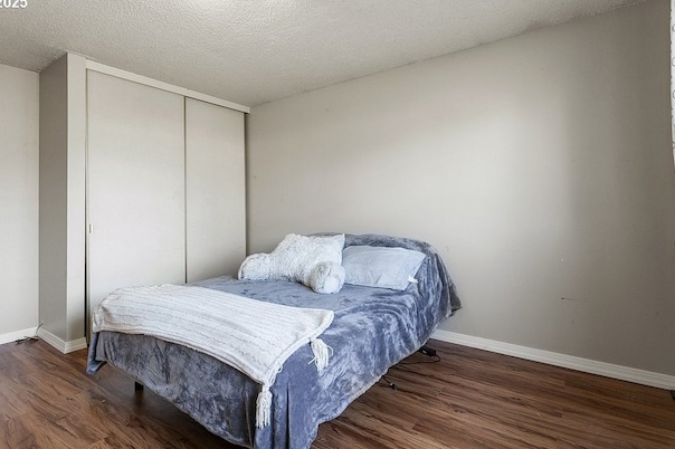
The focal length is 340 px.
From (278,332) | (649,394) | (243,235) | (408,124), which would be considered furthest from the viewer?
(243,235)

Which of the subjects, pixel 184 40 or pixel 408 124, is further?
pixel 408 124

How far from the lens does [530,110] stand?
2.55m

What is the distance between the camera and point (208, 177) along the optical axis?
12.7ft

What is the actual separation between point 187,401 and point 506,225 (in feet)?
7.85

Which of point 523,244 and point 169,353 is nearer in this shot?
point 169,353

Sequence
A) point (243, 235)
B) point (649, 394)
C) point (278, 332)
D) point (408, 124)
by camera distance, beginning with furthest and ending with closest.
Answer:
point (243, 235), point (408, 124), point (649, 394), point (278, 332)

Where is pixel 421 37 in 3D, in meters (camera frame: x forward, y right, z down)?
(2.61, 0.63, -1.40)

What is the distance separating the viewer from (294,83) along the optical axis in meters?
3.52

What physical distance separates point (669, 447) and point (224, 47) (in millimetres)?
3620

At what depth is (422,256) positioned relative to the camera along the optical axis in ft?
8.58

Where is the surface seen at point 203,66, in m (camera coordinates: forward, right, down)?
(3.08, -1.19, -1.41)

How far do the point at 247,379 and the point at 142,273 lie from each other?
248 cm

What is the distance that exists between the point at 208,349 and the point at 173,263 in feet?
7.84

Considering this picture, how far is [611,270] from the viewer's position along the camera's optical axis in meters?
2.28

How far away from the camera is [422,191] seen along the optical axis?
3.00m

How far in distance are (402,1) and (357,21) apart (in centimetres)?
35

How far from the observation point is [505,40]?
266 centimetres

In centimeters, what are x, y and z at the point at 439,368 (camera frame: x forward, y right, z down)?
(245, 73, 103)

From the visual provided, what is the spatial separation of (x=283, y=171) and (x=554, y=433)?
3276mm

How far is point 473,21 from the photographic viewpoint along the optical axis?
95.1 inches

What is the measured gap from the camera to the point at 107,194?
302cm

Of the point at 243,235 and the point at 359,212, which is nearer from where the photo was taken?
the point at 359,212
